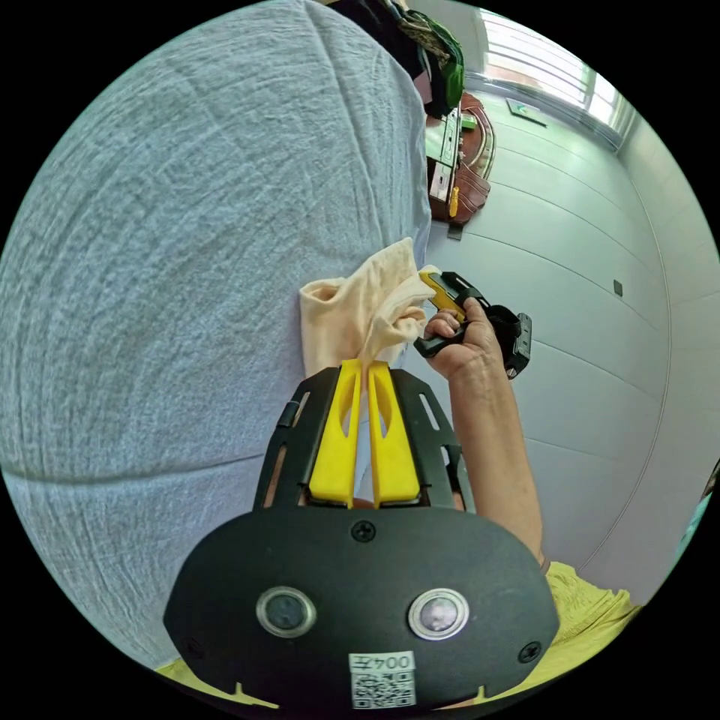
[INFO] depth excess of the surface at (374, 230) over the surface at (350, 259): 32 millimetres
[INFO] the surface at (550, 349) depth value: 975 millimetres
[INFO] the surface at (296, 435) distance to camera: 76 millimetres
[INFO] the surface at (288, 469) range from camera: 65 millimetres
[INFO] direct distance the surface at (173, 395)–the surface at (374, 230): 261 millimetres
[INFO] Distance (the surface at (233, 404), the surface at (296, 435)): 58 millimetres
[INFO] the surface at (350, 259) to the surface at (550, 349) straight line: 1385 millimetres
